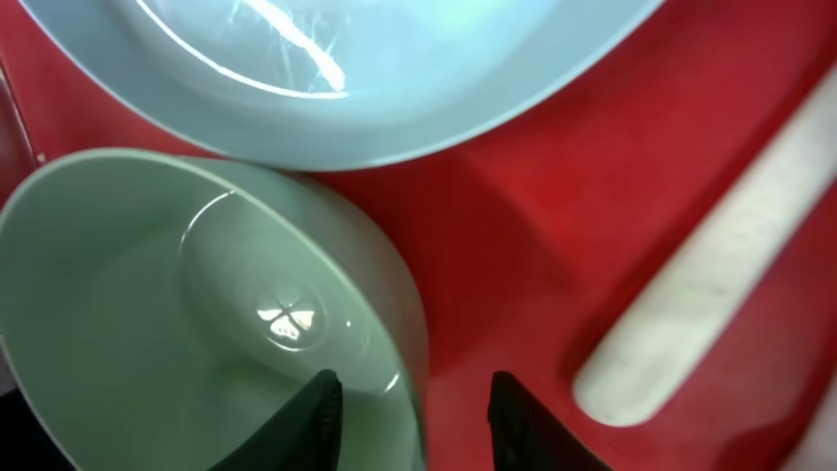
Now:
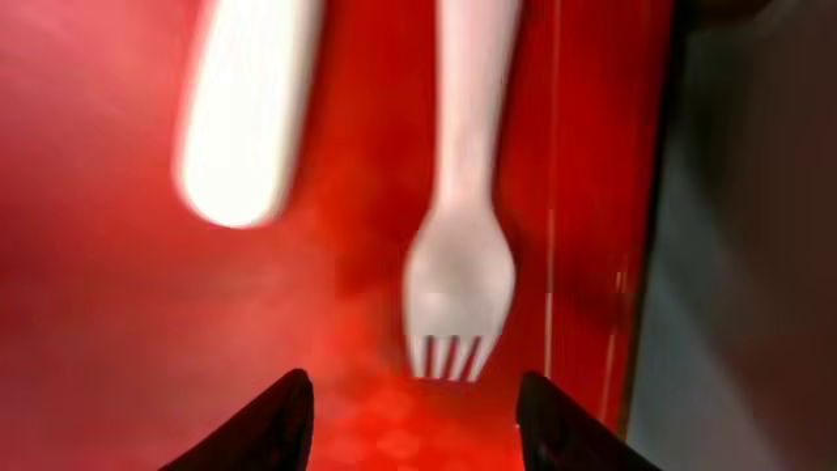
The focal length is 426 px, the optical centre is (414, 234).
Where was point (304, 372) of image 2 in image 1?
on the gripper
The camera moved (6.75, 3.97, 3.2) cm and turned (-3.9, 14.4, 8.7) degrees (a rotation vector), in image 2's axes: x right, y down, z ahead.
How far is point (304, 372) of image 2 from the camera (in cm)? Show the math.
Match in image 1: it moves with the camera, so can't triangulate
Depth by eye ≈ 9.0 cm
